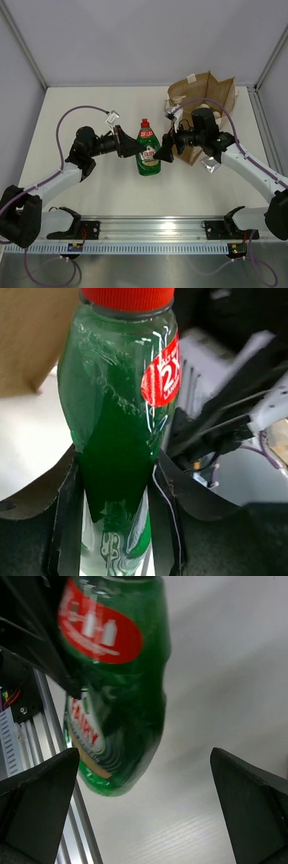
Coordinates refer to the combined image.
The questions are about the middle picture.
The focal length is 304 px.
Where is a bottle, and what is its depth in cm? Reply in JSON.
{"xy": [115, 418], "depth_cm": 10.0}
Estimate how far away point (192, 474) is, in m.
0.562
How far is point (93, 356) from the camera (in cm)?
9.3
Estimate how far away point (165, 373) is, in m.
0.096
